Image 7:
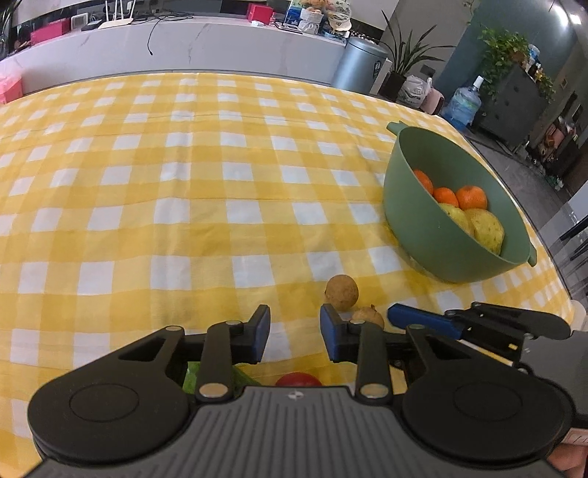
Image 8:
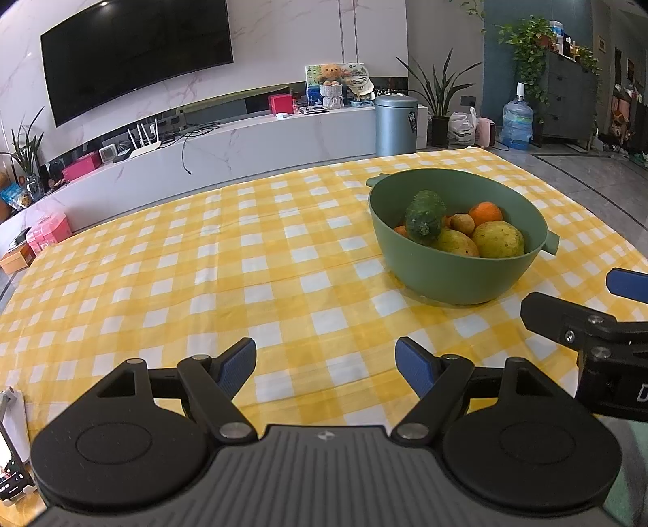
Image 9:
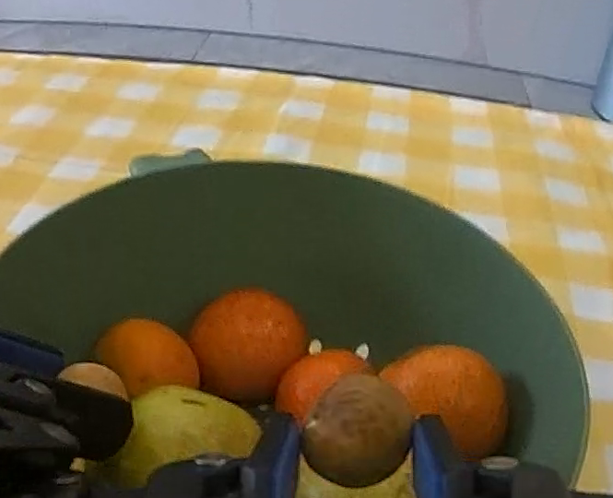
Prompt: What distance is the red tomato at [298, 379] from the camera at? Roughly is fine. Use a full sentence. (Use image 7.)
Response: The red tomato at [298, 379] has a depth from the camera of 147 mm.

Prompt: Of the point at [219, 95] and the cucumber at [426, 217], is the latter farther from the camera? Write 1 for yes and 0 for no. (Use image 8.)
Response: 0

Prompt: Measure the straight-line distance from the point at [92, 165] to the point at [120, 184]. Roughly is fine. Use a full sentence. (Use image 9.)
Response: The point at [92, 165] and the point at [120, 184] are 175 mm apart.

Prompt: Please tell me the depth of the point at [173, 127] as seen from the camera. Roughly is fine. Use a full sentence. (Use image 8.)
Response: As far as I can tell, the point at [173, 127] is 1550 mm from the camera.

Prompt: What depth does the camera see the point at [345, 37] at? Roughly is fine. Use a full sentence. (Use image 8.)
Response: Looking through the camera, the point at [345, 37] is about 1509 mm away.

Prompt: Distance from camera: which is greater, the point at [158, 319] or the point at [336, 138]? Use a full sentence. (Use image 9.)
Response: Between the point at [336, 138] and the point at [158, 319], the one that lies farther from the camera is the point at [336, 138].

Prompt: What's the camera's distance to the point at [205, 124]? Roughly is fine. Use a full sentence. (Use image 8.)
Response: The photo places the point at [205, 124] at a depth of 1638 mm.

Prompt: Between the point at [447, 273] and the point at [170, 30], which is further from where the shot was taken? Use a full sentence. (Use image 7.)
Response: Comparing how far the point at [170, 30] and the point at [447, 273] are from the camera, the farther is the point at [170, 30].

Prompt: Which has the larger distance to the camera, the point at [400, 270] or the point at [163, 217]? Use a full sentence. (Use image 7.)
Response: Of the point at [400, 270] and the point at [163, 217], the camera is farther from the point at [400, 270].

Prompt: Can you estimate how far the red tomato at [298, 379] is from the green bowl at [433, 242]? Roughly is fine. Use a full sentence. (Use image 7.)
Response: The green bowl at [433, 242] and the red tomato at [298, 379] sit about 155 mm from each other.

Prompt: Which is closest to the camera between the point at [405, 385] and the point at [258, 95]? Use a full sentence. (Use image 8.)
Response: Of the point at [405, 385] and the point at [258, 95], the camera is closer to the point at [405, 385].

